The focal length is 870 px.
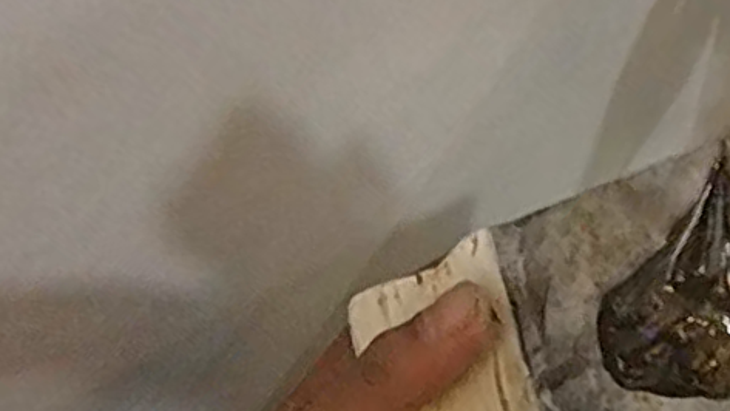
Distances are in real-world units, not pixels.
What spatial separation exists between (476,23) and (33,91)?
182 mm

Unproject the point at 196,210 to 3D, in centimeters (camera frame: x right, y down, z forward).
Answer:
(-5.2, 0.2, 27.3)

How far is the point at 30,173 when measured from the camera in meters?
0.205

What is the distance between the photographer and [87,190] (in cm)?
22.5

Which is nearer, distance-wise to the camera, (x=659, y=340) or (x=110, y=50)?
(x=659, y=340)

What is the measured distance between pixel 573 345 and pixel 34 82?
13.1 cm

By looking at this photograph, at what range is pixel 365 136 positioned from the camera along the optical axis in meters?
0.321

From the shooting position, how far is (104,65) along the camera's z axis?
0.198 metres

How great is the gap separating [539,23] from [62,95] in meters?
0.227

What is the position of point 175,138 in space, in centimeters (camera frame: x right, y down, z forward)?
(-5.1, -1.8, 23.7)

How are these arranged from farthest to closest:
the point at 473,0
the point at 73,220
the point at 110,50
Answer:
the point at 473,0, the point at 73,220, the point at 110,50

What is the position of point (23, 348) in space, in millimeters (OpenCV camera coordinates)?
(-100, 42, 258)

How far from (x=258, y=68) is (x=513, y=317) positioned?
99mm

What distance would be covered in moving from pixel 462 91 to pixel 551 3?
0.172 ft

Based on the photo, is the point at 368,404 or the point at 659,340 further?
the point at 368,404

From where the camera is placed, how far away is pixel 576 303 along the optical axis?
0.193m

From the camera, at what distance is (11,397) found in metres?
0.272

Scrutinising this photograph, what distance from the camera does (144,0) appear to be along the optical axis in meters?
0.193

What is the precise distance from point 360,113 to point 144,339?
110mm

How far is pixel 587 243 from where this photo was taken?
19.1 centimetres

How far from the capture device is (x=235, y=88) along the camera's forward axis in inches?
9.51

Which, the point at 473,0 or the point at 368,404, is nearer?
the point at 368,404

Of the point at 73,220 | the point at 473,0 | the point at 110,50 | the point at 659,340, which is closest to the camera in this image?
the point at 659,340
